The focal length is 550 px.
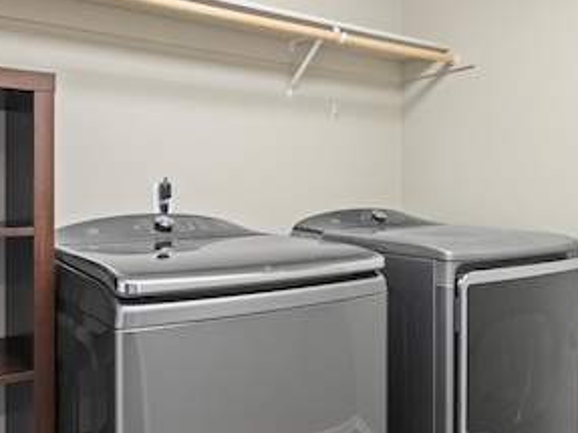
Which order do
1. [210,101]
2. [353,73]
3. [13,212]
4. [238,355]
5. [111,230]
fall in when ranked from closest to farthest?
[238,355] < [13,212] < [111,230] < [210,101] < [353,73]

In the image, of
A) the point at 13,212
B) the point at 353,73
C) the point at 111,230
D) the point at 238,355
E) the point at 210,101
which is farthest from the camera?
the point at 353,73

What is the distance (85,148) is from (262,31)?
82 cm

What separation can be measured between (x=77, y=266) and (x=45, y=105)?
16.1 inches

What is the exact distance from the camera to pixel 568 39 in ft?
7.08

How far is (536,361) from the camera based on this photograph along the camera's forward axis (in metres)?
1.88

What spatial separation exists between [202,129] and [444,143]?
1149 mm

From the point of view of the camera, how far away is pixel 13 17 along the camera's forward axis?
5.41 feet

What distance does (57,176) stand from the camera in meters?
1.75

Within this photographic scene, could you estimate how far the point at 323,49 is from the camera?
2.43m

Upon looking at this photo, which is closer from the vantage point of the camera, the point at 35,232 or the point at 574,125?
the point at 35,232

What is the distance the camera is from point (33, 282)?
1.34 m

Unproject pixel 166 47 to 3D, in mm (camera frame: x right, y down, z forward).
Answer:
(-461, -625, 1995)

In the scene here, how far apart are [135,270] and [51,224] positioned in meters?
0.37

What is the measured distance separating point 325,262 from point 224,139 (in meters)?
0.94

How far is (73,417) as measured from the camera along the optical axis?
130 cm

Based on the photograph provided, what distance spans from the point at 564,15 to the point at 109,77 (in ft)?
5.59

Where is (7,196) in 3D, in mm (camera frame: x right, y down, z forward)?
(-827, -60, 1546)

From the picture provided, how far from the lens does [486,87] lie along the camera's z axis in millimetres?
2422

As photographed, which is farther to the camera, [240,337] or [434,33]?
[434,33]

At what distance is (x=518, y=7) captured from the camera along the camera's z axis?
2.31 m

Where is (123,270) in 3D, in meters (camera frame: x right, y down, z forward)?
(-0.35, 0.11, 1.13)
